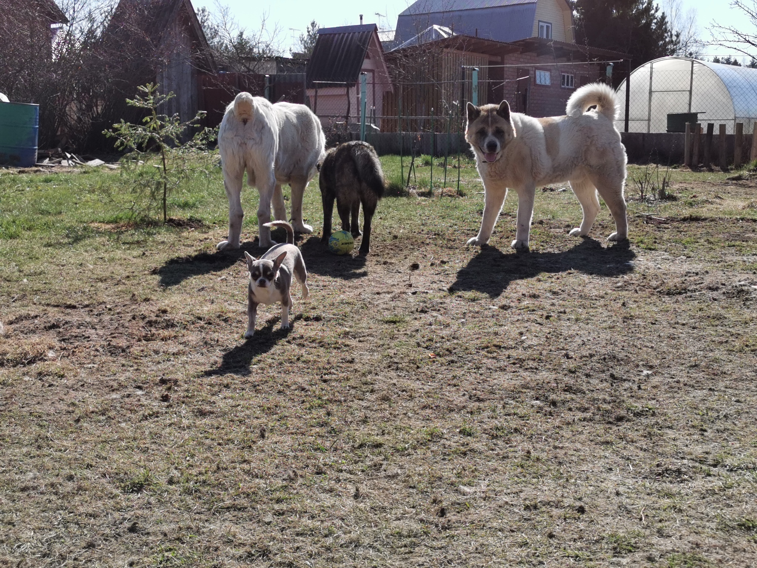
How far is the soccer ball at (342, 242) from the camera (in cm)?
772.7
